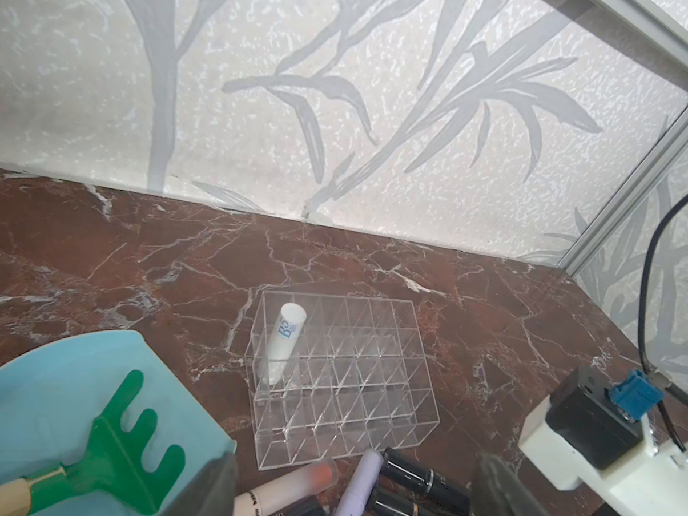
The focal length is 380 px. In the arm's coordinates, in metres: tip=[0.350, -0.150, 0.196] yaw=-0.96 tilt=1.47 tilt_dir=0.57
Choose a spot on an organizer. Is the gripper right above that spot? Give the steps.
Organizer: pixel (343, 393)
Where the gripper would land: below the picture
Gap right in the picture ~ 0.061 m
Gap up in the picture ~ 0.165 m
Picture right, in the arm's axes = (cos(yaw), sin(yaw)) = (cos(-0.96), sin(-0.96)) = (0.574, -0.819)
Picture up, in the arm's axes = (-sin(yaw), cos(yaw)) = (0.819, 0.574)
Move = gap right * picture right + gap up * picture up = 0.061 * (0.574, -0.819) + 0.165 * (0.819, 0.574) = (0.170, 0.045) m
Target = tip + move = (0.350, -0.150) + (0.170, 0.045) = (0.520, -0.105) m
Distance to move = sqrt(0.170**2 + 0.045**2) = 0.176 m
Lined up (within 0.02 m)? 0.176 >= 0.02, so no
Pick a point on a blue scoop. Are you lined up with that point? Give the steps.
Blue scoop: pixel (1, 428)
Where the gripper would land: below the picture
Gap right in the picture ~ -0.152 m
Gap up in the picture ~ 0.088 m
Picture right, in the arm's axes = (cos(yaw), sin(yaw)) = (cos(-0.96), sin(-0.96)) = (0.574, -0.819)
Picture up, in the arm's axes = (-sin(yaw), cos(yaw)) = (0.819, 0.574)
Move = gap right * picture right + gap up * picture up = -0.152 * (0.574, -0.819) + 0.088 * (0.819, 0.574) = (-0.015, 0.175) m
Target = tip + move = (0.350, -0.150) + (-0.015, 0.175) = (0.335, 0.025) m
Distance to move = sqrt((-0.015)**2 + 0.175**2) = 0.176 m
Lined up (within 0.02 m)? 0.176 >= 0.02, so no
